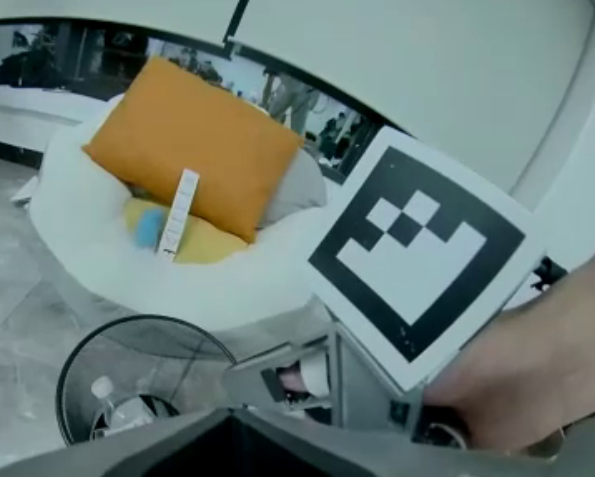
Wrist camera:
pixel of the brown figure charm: not visible
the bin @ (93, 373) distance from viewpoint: 0.24 m
